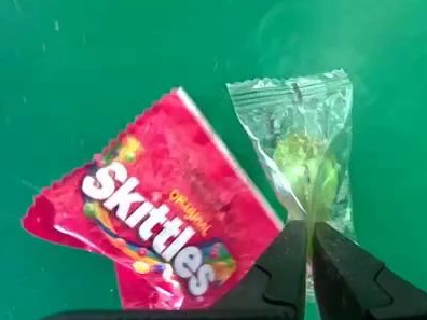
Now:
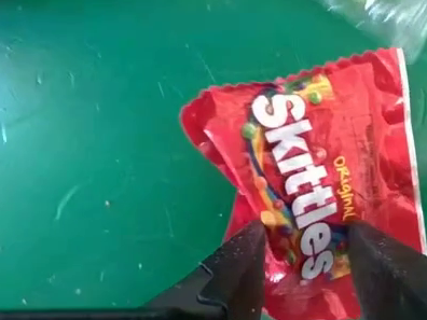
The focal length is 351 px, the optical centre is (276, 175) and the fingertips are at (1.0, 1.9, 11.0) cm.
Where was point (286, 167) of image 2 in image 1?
[133, 221]
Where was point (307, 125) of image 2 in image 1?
[134, 181]
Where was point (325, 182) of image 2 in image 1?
[170, 216]
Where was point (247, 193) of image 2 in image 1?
[114, 257]
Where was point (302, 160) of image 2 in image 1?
[143, 208]
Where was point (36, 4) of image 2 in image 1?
out of view
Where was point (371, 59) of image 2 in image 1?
[161, 107]
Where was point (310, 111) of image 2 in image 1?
[131, 169]
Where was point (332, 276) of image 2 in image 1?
[221, 281]
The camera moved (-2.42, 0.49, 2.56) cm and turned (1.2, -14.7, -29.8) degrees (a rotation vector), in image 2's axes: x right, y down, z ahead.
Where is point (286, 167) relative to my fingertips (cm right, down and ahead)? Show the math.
Same point in image 1: (133, 221)
Lens distortion: small
With the camera's turn undone = (133, 221) rotated by (-1.2, 14.7, 29.8) degrees = (221, 175)
Parallax in x = 221 − 286 = -65 px
Pixels from centre = 221 − 276 = -55 px
Depth = (focal length × move right − pixels from centre × move ahead) / parallax = (351 × (-2.42) − (-55) × 2.56) / (-65) = (-849.42 − (-140.8)) / (-65) = -708.62 / (-65) = 10.9 cm
Right of the camera = (x − centre x) × depth / focal length = (286 − 276) × 10.9 / 351 = 0.3 cm
Down from the camera = (y − centre y) × depth / focal length = (167 − 175) × 10.9 / 351 = -0.2 cm
From the fingertips = (right, down, depth) − fingertips = (0.3, -0.2, 10.9) − (1.0, 1.9, 11.0) = (-0.7, -2.1, -0.1) cm
If I closed now, would that point be between the fingertips? no
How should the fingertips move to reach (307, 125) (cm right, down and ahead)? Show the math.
Same point in image 1: (134, 181)
Lens distortion: small
With the camera's turn undone = (134, 181) rotated by (-1.2, 14.7, 29.8) degrees = (240, 143)
Parallax in x = 240 − 307 = -67 px
Pixels from centre = 240 − 276 = -36 px
Depth = (focal length × move right − pixels from centre × move ahead) / parallax = (351 × (-2.42) − (-36) × 2.56) / (-67) = (-849.42 − (-92.16)) / (-67) = -757.26 / (-67) = 11.3 cm
Right of the camera = (x − centre x) × depth / focal length = (307 − 276) × 11.3 / 351 = 1.0 cm
Down from the camera = (y − centre y) × depth / focal length = (125 − 175) × 11.3 / 351 = -1.6 cm
From the fingertips = (right, down, depth) − fingertips = (1.0, -1.6, 11.3) − (1.0, 1.9, 11.0) = (0.0, -3.5, 0.3) cm
If I closed now, would that point be between the fingertips? no
